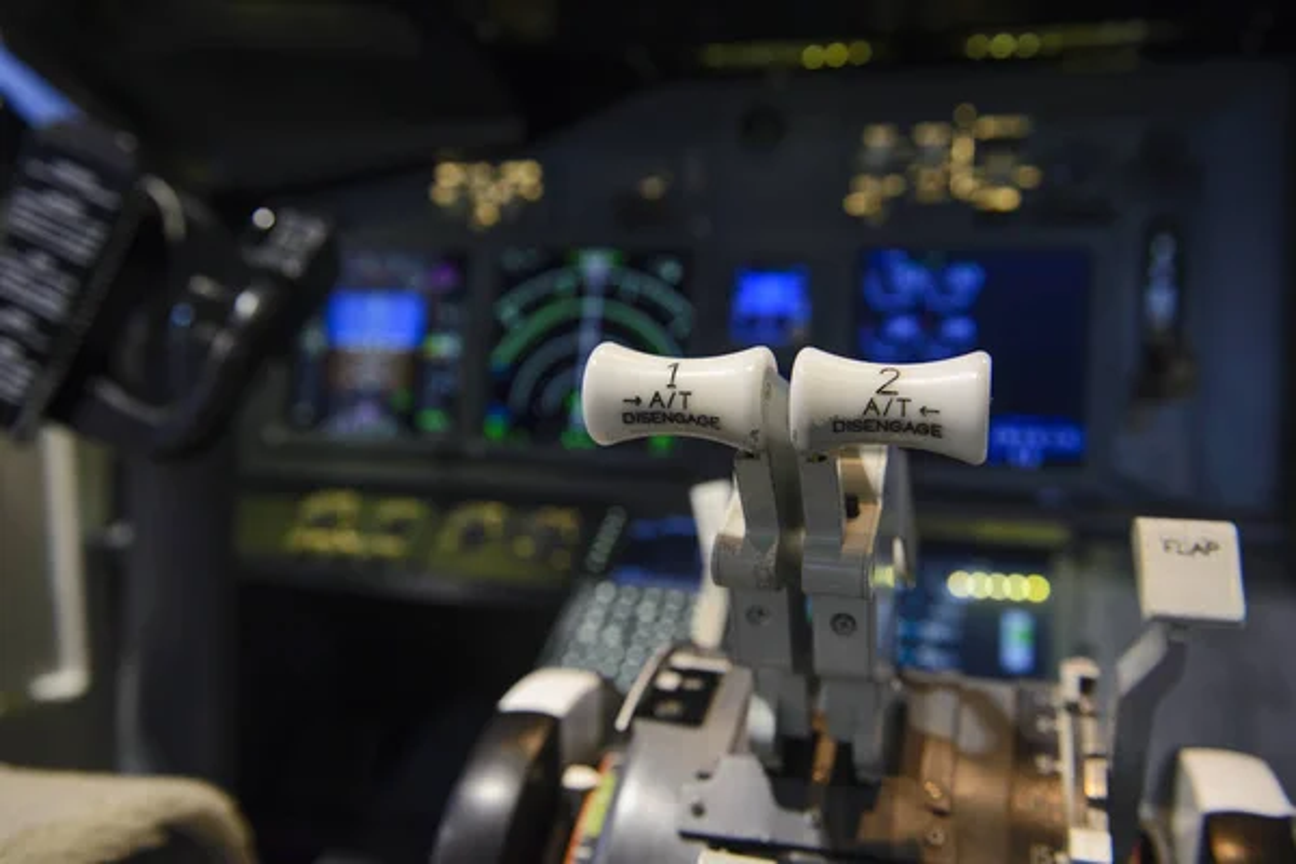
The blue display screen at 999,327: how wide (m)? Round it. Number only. 0.2
